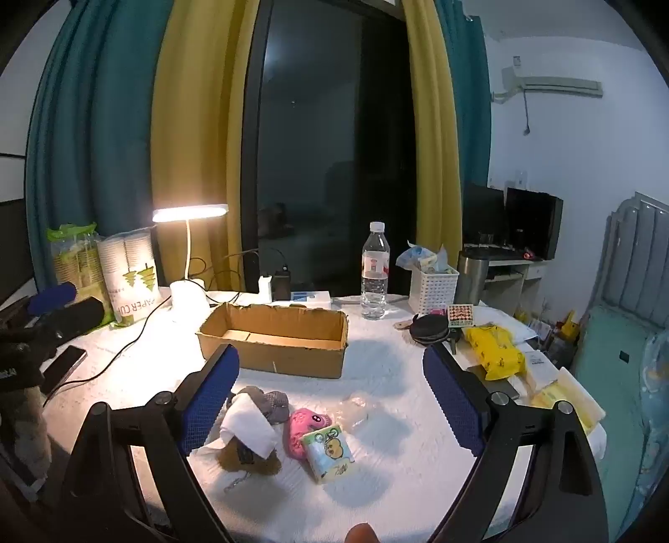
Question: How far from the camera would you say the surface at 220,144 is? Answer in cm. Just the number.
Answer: 68.0

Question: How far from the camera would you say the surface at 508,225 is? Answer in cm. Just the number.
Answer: 156.4

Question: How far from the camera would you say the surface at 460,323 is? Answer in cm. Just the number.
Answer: 51.3

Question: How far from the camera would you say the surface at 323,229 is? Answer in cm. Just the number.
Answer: 108.7

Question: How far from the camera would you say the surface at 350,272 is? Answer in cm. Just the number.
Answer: 119.3

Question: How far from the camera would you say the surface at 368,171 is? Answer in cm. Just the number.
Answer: 108.7

